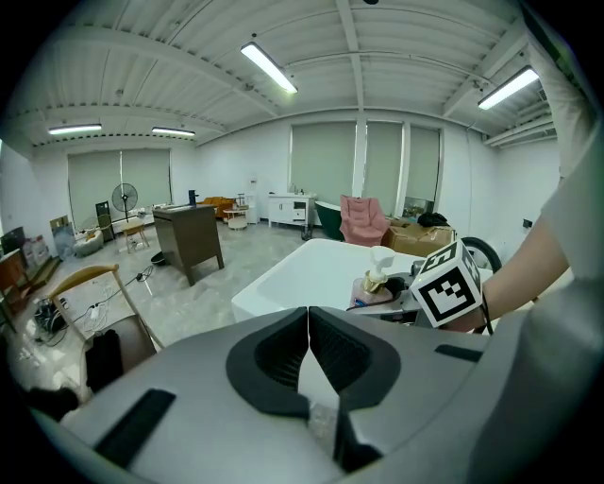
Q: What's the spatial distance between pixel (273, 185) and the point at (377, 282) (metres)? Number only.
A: 3.70
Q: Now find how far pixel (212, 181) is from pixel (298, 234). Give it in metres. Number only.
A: 3.69
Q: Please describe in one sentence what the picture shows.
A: The picture shows a wide-angle view over a gripper in a bright, white-walled room with assorted furniture, a white basin-like object, and a person's arm beside a cube bearing black-and-white markers.
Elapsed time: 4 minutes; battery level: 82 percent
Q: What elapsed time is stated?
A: The stated elapsed time is 4 minutes.
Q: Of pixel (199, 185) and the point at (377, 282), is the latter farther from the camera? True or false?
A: False
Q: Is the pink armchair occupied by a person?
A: No, it is not.
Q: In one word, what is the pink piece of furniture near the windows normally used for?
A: Sitting
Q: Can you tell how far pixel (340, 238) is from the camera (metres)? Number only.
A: 2.59
